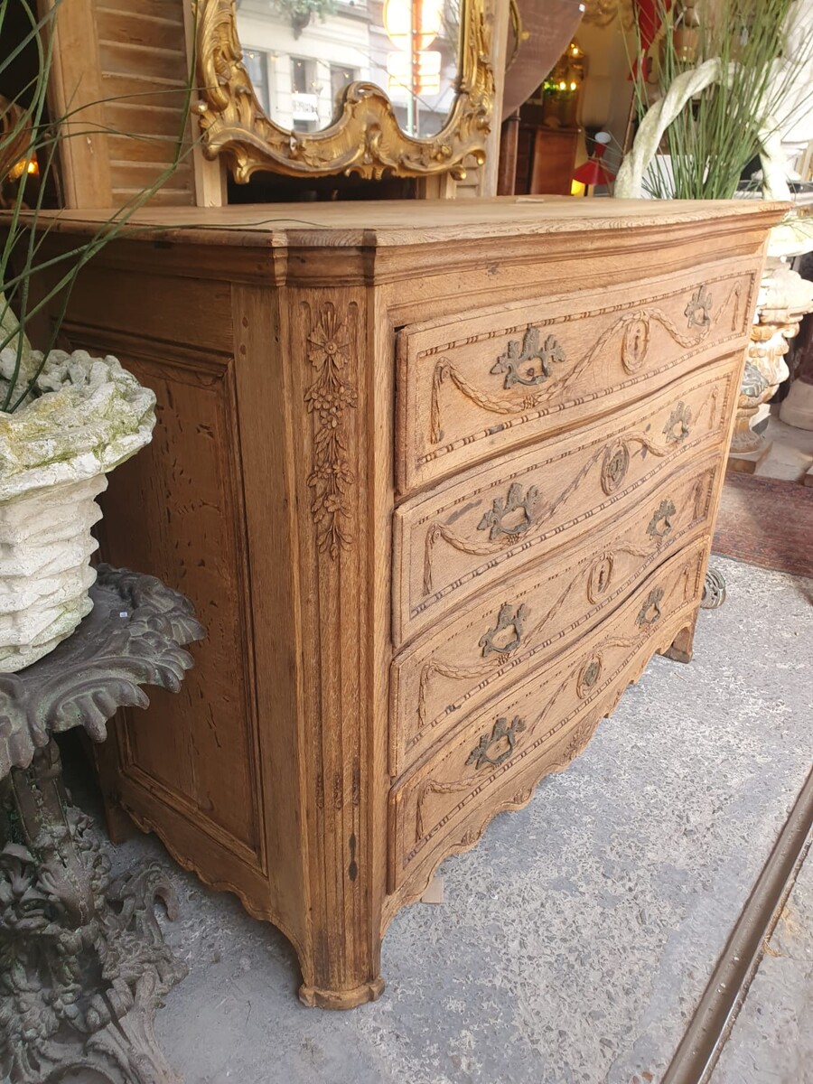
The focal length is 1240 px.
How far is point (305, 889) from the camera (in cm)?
185.8
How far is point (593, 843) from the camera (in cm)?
233.4
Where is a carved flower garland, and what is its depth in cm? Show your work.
Position in the image: (331, 430)
Edges: (329, 303), (332, 558)
Apparent size = sqrt((332 - 329)^2 + (558 - 303)^2) = 255 px
True size ≈ 32.3 cm
Distance = focal length * true size / apparent size = 1240 * 32.3 / 255 = 157.1 cm
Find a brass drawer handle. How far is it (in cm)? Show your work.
Position in the image: (527, 359)
Edges: (494, 374), (559, 342)
Apparent size = sqrt((559 - 494)^2 + (374 - 342)^2) = 72 px
True size ≈ 10.5 cm
Distance = focal length * true size / apparent size = 1240 * 10.5 / 72 = 180.8 cm
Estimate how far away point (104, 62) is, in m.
2.058
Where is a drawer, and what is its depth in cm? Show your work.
Position in the image: (555, 362)
Edges: (399, 421), (753, 287)
Apparent size = sqrt((753 - 399)^2 + (421 - 287)^2) = 379 px
True size ≈ 56.7 cm
Distance = focal length * true size / apparent size = 1240 * 56.7 / 379 = 185.5 cm
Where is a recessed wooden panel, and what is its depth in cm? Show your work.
Position in the image: (207, 568)
Edges: (172, 359), (216, 833)
Apparent size = sqrt((216 - 172)^2 + (833 - 359)^2) = 476 px
True size ≈ 71.1 cm
Distance = focal length * true size / apparent size = 1240 * 71.1 / 476 = 185.2 cm
